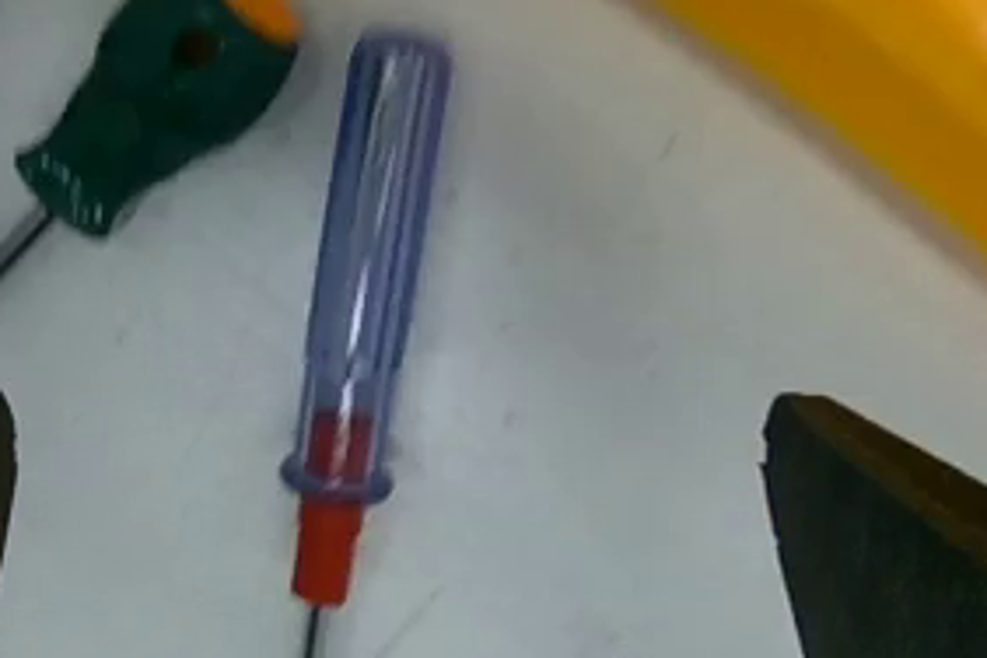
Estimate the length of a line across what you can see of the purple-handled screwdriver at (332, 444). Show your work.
Physical size: about 2.0 cm
Edges: (295, 439), (389, 453)
Size in pixels = sqrt((389 - 295)^2 + (453 - 439)^2) = 95 px
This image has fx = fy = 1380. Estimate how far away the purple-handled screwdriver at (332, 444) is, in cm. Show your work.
Distance = focal length * physical size / size in pixels = 1380 * 2.0 / 95 = 29.1 cm
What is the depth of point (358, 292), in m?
0.274
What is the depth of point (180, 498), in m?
0.301
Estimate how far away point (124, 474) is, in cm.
30.0
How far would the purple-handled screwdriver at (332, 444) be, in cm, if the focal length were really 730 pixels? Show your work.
Distance = focal length * physical size / size in pixels = 730 * 2.0 / 95 = 15.4 cm
